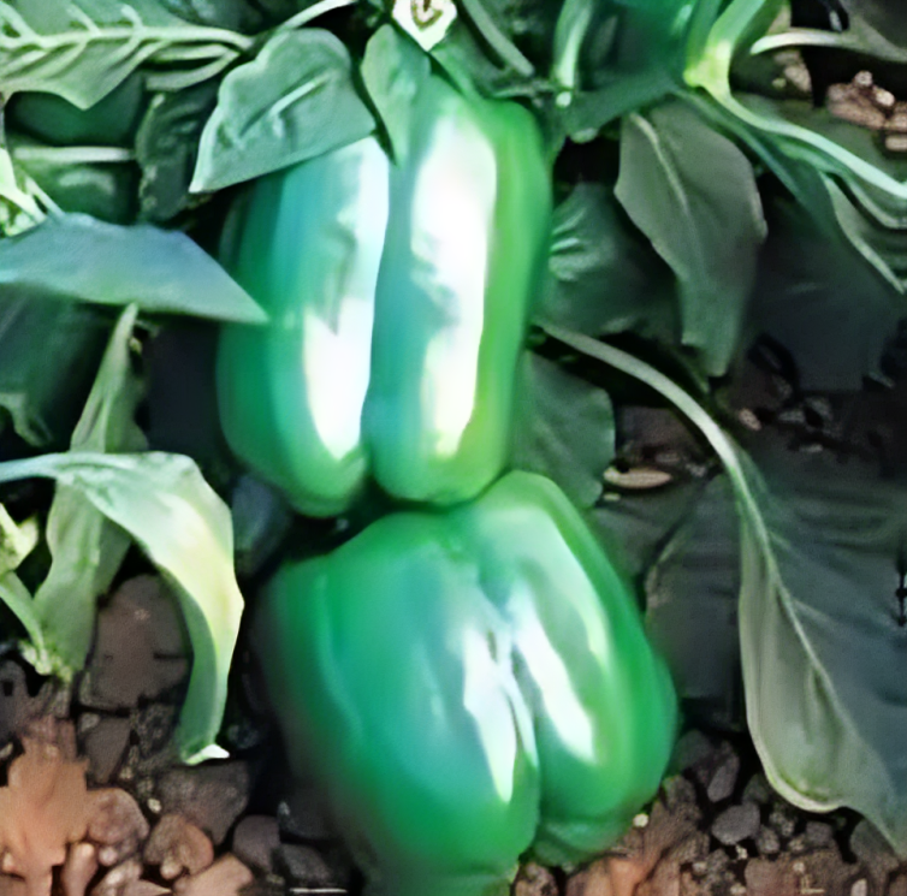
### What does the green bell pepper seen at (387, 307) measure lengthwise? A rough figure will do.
approximately 4 in

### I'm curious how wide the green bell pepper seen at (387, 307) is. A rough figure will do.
approximately 3 in

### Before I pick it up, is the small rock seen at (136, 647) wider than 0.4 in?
yes

